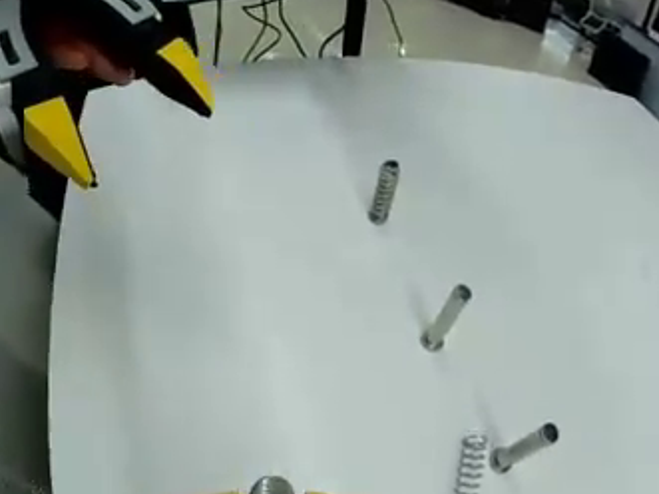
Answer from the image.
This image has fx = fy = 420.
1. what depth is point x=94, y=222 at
12.5 inches, roughly.
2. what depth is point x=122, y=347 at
9.7 inches, roughly.
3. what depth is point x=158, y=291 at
11.0 inches, roughly.
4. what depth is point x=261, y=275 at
11.8 inches, roughly.
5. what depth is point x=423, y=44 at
113.7 inches, roughly.
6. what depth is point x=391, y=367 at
10.3 inches, roughly.
